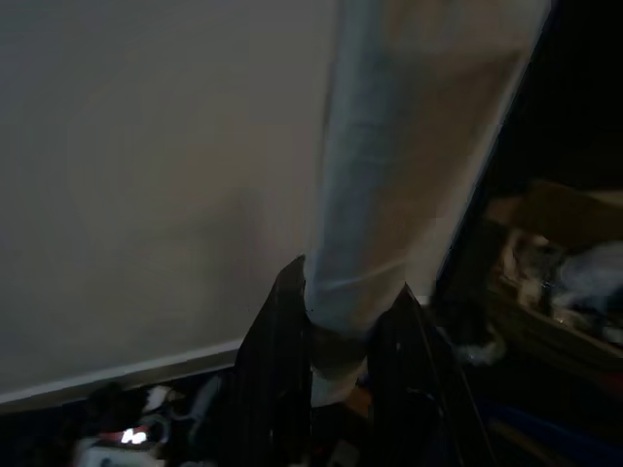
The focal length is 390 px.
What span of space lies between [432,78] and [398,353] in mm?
45

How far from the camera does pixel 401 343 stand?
68 millimetres

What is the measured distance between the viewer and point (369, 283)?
0.065m

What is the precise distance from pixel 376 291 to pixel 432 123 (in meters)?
0.029

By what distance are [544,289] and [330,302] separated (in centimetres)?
83.9

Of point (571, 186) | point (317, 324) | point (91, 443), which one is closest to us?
point (317, 324)

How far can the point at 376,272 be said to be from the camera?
64 mm

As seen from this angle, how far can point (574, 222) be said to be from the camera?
78.8cm

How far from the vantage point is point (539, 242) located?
2.676 feet

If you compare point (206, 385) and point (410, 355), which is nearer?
point (410, 355)

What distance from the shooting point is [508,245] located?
809mm

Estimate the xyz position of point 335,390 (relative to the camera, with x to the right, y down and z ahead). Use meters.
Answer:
(0.006, 0.040, 0.098)

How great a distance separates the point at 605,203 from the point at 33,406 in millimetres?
1108

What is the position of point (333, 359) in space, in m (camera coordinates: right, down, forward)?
(0.004, 0.026, 0.081)

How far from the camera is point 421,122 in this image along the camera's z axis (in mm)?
60

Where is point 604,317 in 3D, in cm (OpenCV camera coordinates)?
(51.1, 14.8, 67.7)

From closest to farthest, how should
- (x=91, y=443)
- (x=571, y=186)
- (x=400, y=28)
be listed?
(x=400, y=28) < (x=91, y=443) < (x=571, y=186)

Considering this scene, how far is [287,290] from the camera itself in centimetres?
7.9

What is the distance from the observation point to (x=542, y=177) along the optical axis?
0.818 m

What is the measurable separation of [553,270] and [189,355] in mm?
714

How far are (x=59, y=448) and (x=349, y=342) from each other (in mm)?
783

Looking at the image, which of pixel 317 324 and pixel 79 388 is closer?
pixel 317 324
